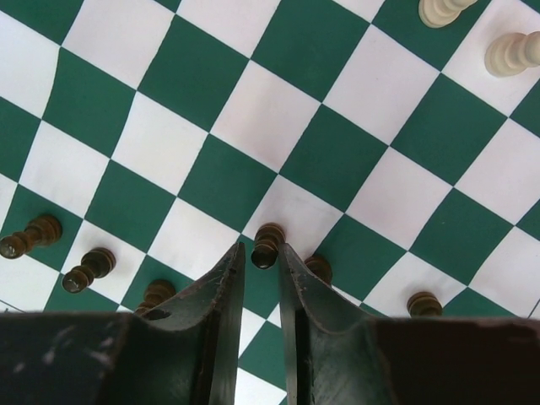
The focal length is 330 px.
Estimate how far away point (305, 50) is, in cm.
14.1
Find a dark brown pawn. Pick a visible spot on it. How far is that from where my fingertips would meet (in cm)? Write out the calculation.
Where the fingertips would meet: pixel (261, 250), depth: about 14.9 cm
Dark brown pawn: pixel (98, 261), depth: about 16.7 cm
Ahead = object depth - fingertip depth = 16.7 - 14.9 = 1.8 cm
Right of the fingertips: about -8.3 cm
Down from the fingertips: about 0.9 cm
Total distance = sqrt(ahead^2 + right^2 + down^2) = sqrt(1.8^2 + (-8.3)^2 + 0.9^2) = 8.5 cm
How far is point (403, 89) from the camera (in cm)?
14.3
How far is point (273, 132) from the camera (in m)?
0.151
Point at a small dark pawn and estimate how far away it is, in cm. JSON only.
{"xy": [271, 235], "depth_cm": 15.5}
